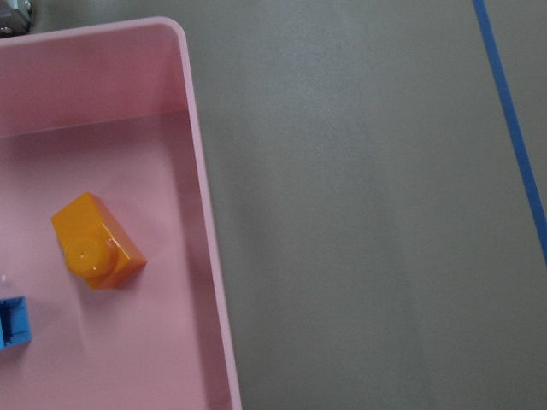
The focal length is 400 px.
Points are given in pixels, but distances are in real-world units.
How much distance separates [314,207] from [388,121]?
3.72 inches

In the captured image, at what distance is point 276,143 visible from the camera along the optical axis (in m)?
0.314

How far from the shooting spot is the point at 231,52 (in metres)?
0.326

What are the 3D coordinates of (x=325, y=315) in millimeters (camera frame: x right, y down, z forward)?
(37, 83, 293)

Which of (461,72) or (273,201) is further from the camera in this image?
(461,72)

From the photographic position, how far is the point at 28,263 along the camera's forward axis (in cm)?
28.9

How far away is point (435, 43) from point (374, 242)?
17.9cm

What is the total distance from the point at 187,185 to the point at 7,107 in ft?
0.430

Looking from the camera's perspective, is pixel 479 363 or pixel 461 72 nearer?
pixel 479 363

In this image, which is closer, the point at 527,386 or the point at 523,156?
the point at 527,386

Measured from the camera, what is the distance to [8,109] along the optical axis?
0.270 meters

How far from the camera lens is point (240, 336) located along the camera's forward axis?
287 mm

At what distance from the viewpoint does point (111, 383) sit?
0.277 m

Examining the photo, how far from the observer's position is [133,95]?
281 millimetres

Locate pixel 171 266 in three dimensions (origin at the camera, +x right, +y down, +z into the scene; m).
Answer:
(-0.076, 0.047, 0.292)

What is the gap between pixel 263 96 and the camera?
0.320m

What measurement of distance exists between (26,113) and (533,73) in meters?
0.401

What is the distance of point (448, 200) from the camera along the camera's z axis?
31.1 centimetres

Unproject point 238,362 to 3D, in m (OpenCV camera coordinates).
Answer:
(-0.026, 0.114, 0.284)

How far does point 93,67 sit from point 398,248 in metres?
0.245

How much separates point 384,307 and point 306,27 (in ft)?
0.771
